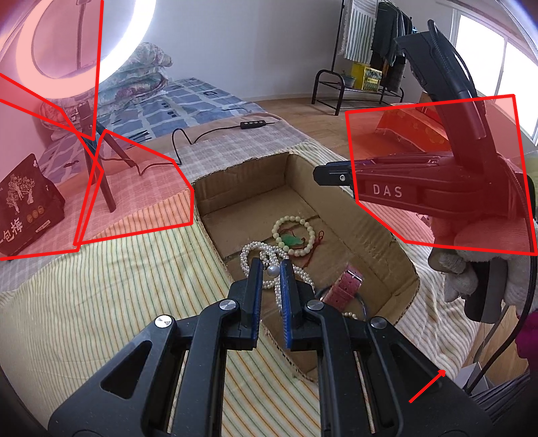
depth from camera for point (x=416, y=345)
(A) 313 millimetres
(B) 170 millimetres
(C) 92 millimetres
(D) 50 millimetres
B

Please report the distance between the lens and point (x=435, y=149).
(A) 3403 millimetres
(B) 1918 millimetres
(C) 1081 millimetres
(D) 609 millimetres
C

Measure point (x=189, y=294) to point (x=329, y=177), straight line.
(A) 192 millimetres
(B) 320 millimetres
A

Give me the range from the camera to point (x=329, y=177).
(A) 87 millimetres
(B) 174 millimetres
B

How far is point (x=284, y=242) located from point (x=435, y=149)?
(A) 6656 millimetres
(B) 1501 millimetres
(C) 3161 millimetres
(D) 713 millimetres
B

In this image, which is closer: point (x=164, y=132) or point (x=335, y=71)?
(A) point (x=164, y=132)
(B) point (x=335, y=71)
A

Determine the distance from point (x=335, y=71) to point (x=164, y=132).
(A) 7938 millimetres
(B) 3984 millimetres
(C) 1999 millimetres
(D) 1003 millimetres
C

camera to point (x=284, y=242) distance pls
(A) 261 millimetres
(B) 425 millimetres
A

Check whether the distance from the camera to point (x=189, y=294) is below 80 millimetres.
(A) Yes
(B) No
B

